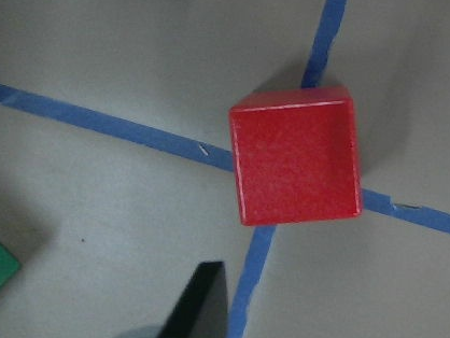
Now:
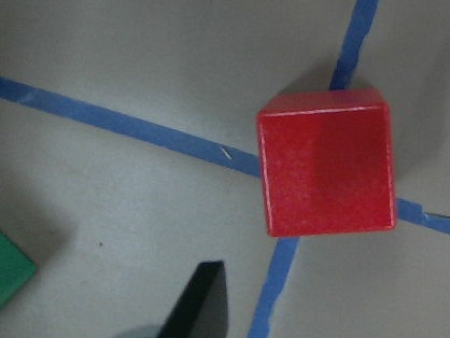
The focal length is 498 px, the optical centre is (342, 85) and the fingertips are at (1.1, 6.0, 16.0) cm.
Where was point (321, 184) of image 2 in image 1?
[290, 175]
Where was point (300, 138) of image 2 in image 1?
[270, 132]
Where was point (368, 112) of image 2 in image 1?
[334, 106]
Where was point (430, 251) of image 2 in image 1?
[398, 239]
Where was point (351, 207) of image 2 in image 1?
[319, 196]
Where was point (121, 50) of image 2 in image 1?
[101, 52]
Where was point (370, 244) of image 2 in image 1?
[341, 233]
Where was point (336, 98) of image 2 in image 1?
[305, 94]
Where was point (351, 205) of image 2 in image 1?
[319, 194]
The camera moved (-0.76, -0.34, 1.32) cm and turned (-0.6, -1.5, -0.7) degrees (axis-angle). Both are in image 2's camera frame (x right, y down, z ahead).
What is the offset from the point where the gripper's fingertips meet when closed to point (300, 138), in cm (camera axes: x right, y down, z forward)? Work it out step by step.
In image 1: (270, 132)
Lens distortion: small
Without the rotation = (270, 132) rotated by (0.6, 1.5, 0.7) degrees = (283, 126)
Shift in x = 283 - 300 = -17 px
Pixels from centre = 283 - 342 = -59 px
Depth = (focal length * move right - pixels from centre * move ahead) / shift = (498 * (-0.76) - (-59) * 1.32) / (-17) = (-378.48 - (-77.88)) / (-17) = -300.6 / (-17) = 17.7 cm
Right of the camera = (x - centre x) * depth / focal length = (300 - 342) * 17.7 / 498 = -1.5 cm
Down from the camera = (y - centre y) * depth / focal length = (138 - 85) * 17.7 / 498 = 1.9 cm
Offset = (right, down, depth) - fingertips = (-1.5, 1.9, 17.7) - (1.1, 6.0, 16.0) = (-2.6, -4.1, 1.7) cm
Between the fingers? no
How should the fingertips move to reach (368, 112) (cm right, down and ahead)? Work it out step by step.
In image 1: (334, 106)
Lens distortion: small
Without the rotation = (334, 106) rotated by (0.6, 1.5, 0.7) degrees = (347, 101)
Shift in x = 347 - 368 = -21 px
Pixels from centre = 347 - 342 = 5 px
Depth = (focal length * move right - pixels from centre * move ahead) / shift = (498 * (-0.76) - 5 * 1.32) / (-21) = (-378.48 - 6.6) / (-21) = -385.08 / (-21) = 18.3 cm
Right of the camera = (x - centre x) * depth / focal length = (368 - 342) * 18.3 / 498 = 1.0 cm
Down from the camera = (y - centre y) * depth / focal length = (112 - 85) * 18.3 / 498 = 1.0 cm
Offset = (right, down, depth) - fingertips = (1.0, 1.0, 18.3) - (1.1, 6.0, 16.0) = (-0.1, -5.0, 2.3) cm
Between the fingers? no
